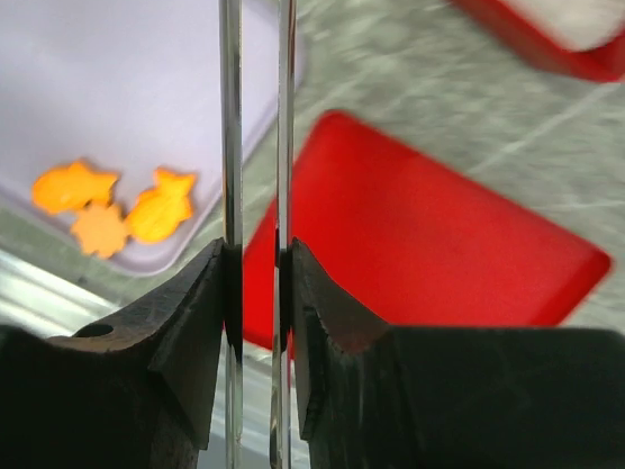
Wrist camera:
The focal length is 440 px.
Teleop here, how wide is the orange fish-shaped cookie seen at (164, 207) so I can set the jaws?
[A] 0.8 centimetres
[B] 1.7 centimetres
[C] 3.6 centimetres
[D] 0.4 centimetres
Answer: [C]
Can u tell how long the orange fish-shaped cookie seen at (164, 207) is
[A] 12.3 centimetres
[B] 5.8 centimetres
[C] 2.7 centimetres
Answer: [B]
What is the distance between the camera and the orange fish-shaped cookie seen at (164, 207)?
[A] 65.2 centimetres
[B] 31.3 centimetres
[C] 136.0 centimetres
Answer: [B]
